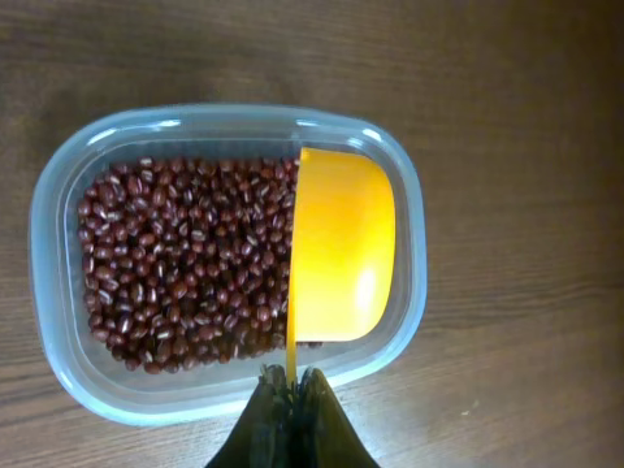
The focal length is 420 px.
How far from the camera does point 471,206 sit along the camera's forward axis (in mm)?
319

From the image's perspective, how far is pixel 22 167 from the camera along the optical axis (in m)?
0.195

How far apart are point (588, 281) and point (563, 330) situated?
5.3 centimetres

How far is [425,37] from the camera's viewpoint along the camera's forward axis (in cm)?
30.0

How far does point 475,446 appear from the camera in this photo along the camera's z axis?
0.323 meters

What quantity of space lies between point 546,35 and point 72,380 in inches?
16.27

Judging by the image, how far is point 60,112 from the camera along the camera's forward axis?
0.660 feet

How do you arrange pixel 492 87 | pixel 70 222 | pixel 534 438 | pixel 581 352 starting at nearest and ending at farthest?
pixel 70 222
pixel 492 87
pixel 534 438
pixel 581 352

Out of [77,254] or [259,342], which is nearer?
[77,254]

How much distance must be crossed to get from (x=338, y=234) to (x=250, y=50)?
0.593 ft

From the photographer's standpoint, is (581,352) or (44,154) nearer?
(44,154)

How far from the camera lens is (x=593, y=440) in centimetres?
38.6

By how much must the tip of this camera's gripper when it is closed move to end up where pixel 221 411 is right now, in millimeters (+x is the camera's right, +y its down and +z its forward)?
(-33, 36, 71)

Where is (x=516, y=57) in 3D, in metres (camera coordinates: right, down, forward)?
(0.164, -0.141, 0.341)

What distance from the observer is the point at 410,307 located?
0.200 metres

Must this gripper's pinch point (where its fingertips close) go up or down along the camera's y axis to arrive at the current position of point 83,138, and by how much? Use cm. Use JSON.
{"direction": "up", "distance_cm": 6.7}

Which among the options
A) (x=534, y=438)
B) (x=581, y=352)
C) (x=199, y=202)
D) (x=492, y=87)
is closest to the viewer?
(x=199, y=202)

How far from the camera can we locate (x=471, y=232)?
1.048 feet

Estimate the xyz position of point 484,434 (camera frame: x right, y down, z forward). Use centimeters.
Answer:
(13.2, 15.5, 32.7)

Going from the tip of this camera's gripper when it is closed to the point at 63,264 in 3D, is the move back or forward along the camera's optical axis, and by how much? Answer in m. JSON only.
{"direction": "forward", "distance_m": 0.046}

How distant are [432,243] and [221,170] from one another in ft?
0.565

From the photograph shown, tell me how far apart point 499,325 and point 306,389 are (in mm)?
294

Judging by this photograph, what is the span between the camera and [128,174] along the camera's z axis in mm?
171

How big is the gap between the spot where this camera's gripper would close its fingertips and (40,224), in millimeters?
102

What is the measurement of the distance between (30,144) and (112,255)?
0.076m

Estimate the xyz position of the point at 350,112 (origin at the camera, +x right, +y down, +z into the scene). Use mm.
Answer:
(24, -78, 272)

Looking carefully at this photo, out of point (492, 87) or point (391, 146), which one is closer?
point (391, 146)
